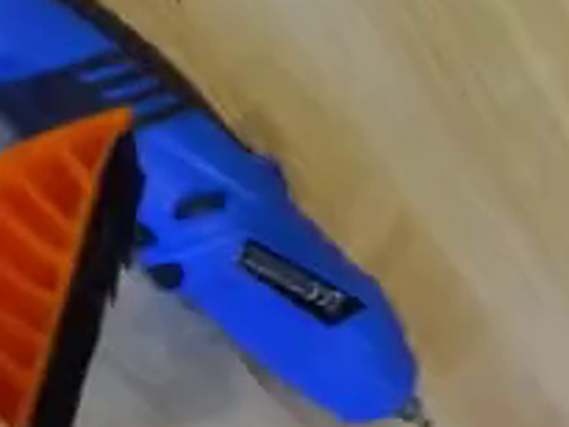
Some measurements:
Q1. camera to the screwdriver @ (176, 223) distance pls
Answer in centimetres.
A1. 26.5 centimetres

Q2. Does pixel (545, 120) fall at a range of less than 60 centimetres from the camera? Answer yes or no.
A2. yes

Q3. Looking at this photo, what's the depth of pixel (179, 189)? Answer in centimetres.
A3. 26.2 centimetres

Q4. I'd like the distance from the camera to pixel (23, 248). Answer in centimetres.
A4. 14.4 centimetres

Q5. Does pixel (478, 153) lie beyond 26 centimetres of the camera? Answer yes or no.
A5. yes

